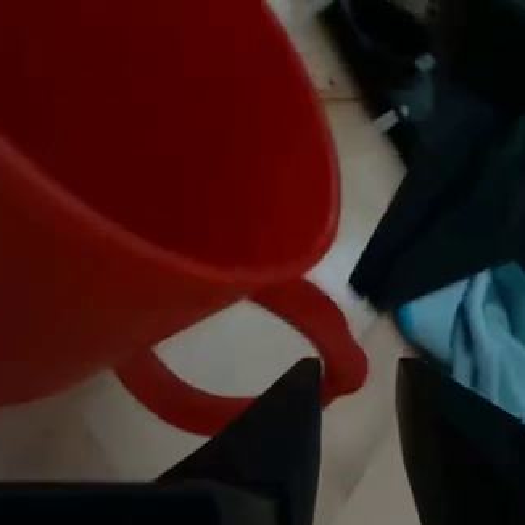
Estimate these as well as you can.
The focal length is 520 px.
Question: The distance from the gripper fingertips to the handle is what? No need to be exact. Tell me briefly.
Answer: Around 5 cm, I'd say.

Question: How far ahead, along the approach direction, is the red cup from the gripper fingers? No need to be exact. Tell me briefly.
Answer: About 6 cm along the axis.

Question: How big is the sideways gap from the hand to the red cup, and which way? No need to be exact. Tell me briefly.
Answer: It comes to 8 cm left.

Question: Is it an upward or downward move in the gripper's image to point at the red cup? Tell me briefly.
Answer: Nudge it up.

